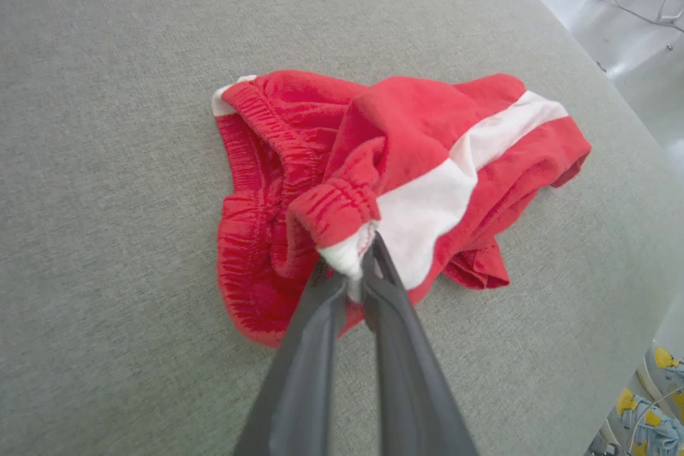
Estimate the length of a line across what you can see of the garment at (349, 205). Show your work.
Actual size ~ 16.8 cm
Opposite edges: (222, 210), (531, 200)
Apparent size = sqrt((531 - 222)**2 + (210 - 200)**2) = 309 px
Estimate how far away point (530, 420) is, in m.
0.176
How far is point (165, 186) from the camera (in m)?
0.155
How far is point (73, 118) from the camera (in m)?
0.154
